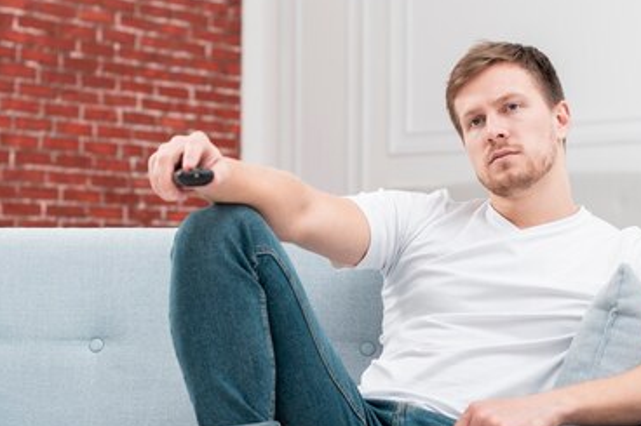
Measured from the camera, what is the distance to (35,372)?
2.76m

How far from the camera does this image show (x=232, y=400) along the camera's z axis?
2.03 metres

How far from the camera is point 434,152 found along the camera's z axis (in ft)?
24.2

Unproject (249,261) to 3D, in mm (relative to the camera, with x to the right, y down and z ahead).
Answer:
(-101, 70, 2063)

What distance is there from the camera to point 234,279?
2050 mm

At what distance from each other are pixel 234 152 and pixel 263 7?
2.75 ft

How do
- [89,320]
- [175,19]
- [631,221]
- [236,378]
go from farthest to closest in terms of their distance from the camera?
[175,19] → [631,221] → [89,320] → [236,378]

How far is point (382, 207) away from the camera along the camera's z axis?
2422 mm

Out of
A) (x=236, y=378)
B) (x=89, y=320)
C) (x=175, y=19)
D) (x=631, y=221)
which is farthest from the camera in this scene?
(x=175, y=19)

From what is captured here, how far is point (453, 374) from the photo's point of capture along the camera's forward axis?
2.30 meters

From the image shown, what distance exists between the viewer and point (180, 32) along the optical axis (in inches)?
298

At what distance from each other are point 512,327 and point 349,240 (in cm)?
30

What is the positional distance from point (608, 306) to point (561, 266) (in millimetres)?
185

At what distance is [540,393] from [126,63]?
5422 mm

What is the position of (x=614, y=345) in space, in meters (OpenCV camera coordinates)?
(0.44, 0.20, 2.19)

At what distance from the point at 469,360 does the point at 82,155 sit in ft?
16.4

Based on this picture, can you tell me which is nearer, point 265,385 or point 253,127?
point 265,385

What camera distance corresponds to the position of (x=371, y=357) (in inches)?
105

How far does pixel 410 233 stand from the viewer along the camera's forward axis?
246 centimetres

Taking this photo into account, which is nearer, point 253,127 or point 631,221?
point 631,221

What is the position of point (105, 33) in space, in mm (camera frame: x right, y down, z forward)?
(-1071, -894, 7207)

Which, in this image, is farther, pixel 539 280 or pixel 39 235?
pixel 39 235

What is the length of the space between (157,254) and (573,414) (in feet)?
3.30
